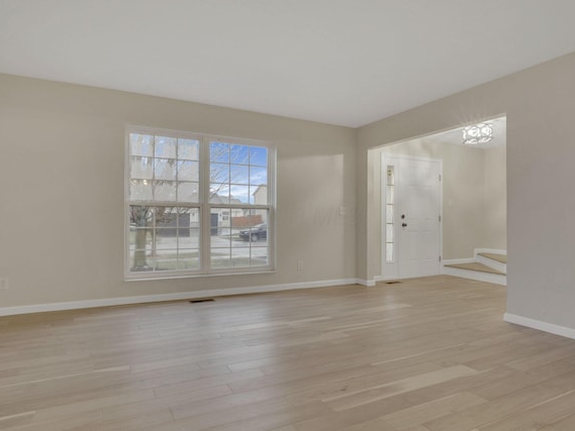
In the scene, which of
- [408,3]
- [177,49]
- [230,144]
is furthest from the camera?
[230,144]

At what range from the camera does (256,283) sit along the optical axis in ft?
16.2

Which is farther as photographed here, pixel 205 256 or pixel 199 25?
pixel 205 256

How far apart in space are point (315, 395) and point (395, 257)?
171 inches

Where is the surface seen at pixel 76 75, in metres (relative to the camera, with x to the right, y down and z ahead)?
(-2.25, -1.50, 3.71)

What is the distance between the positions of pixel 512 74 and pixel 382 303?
2.91m

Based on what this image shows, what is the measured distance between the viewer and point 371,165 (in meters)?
5.56

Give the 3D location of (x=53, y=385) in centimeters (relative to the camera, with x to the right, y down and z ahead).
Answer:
(-146, 106, 218)

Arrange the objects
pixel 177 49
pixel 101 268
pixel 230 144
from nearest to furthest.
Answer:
pixel 177 49 → pixel 101 268 → pixel 230 144

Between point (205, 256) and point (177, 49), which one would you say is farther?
point (205, 256)

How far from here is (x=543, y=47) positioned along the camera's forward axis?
2.92 meters

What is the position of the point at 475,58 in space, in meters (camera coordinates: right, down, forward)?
(1.76, -1.47, 3.14)

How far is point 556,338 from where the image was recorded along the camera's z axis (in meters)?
2.94

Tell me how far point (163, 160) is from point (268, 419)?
3.59 meters

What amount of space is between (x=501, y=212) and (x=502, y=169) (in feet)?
2.82

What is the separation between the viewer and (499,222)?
6.68 metres

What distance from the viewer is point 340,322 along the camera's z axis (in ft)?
11.3

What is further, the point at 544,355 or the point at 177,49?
the point at 177,49

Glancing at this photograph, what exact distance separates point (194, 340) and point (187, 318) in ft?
2.30

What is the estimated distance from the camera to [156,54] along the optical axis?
320 centimetres

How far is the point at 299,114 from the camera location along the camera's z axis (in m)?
5.00

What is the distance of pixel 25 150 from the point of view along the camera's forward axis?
3769 mm

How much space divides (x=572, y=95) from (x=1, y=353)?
5.20 metres
